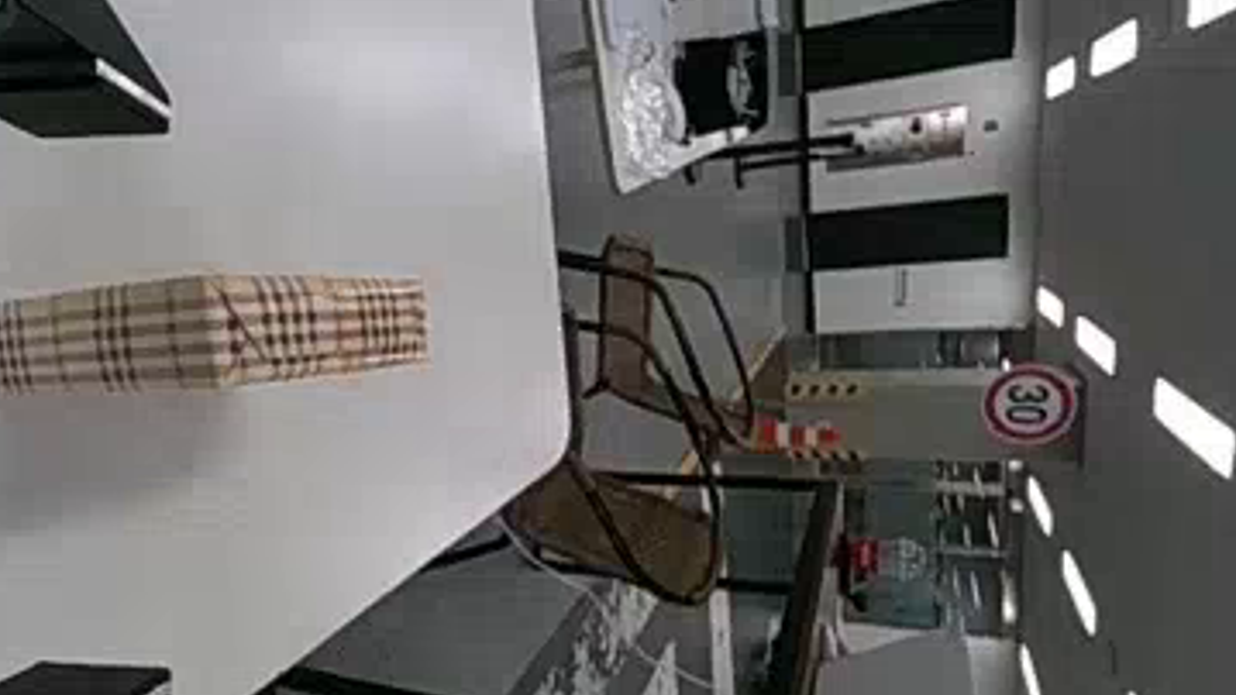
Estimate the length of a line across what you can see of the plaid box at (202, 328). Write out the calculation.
Physical size ~ 2.9 cm
Edges: (201, 276), (205, 386)
Size in the image = sqrt((205 - 201)**2 + (386 - 276)**2) = 110 px
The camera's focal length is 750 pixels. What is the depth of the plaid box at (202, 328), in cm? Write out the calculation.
Distance = focal length * physical size / size in the image = 750 * 2.9 / 110 = 19.8 cm
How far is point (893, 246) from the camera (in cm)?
928.1
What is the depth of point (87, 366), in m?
0.217
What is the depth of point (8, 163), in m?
0.257
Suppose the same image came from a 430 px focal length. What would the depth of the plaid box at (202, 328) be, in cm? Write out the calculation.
Distance = focal length * physical size / size in the image = 430 * 2.9 / 110 = 11.3 cm
